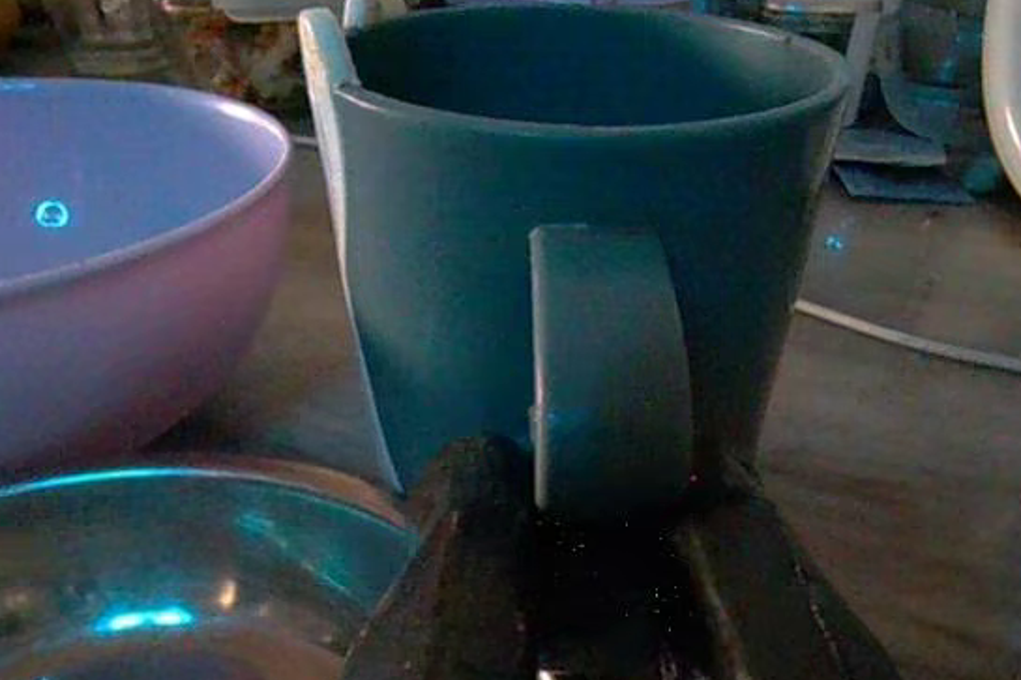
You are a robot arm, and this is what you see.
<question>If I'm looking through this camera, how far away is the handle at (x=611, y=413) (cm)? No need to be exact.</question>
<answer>7</answer>
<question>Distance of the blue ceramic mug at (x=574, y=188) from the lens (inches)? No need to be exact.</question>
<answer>3</answer>
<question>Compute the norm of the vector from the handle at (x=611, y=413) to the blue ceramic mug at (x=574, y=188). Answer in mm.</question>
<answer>30</answer>
